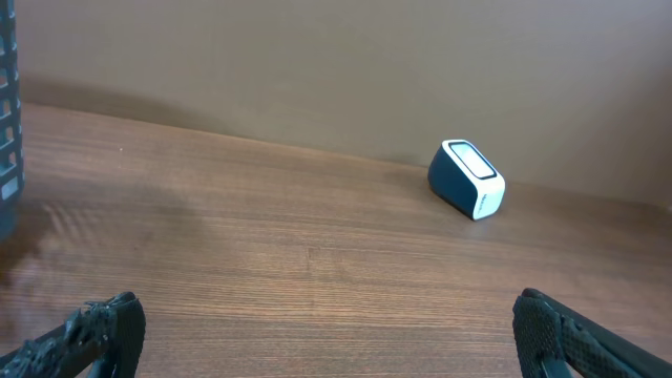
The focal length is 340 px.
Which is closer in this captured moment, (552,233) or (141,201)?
(141,201)

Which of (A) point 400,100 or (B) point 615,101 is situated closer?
(A) point 400,100

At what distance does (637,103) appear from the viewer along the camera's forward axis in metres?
0.676

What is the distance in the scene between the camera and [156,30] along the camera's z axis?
0.499 m

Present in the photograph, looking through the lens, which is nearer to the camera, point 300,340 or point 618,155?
point 300,340

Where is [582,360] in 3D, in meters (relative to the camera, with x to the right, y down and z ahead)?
(0.048, 0.033, 0.066)

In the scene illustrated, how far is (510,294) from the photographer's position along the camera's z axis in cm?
40.6

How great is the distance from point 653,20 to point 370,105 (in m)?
0.515

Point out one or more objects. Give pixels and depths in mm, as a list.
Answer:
- scanner [468, 180]: 527 mm

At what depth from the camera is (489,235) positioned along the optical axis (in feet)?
1.699

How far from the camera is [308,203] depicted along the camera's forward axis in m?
0.471

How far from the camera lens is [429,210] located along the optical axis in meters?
0.541

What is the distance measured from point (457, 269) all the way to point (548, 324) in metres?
0.368

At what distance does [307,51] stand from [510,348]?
0.484 meters

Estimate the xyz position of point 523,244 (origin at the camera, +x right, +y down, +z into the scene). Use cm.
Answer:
(28.7, 8.3, 52.2)

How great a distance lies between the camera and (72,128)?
488 millimetres

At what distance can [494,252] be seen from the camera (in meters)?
0.480

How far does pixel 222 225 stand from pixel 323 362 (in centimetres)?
19.3
